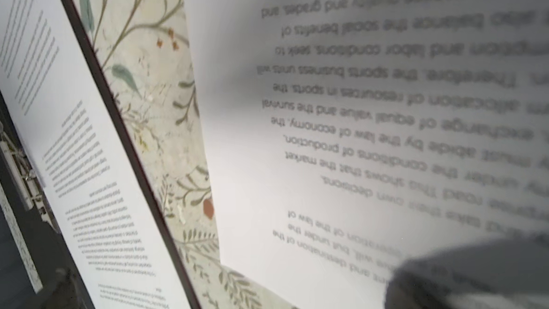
Question: How far forward is the sheet @ (x=45, y=81), measured from the fingertips along where the gripper points, in centimeters? A rough figure will do.
Answer: 17

Question: Where does the sheet @ (x=45, y=81) sit laterally compared with the fingertips, in centimeters? A rough figure will do.
Answer: left: 14

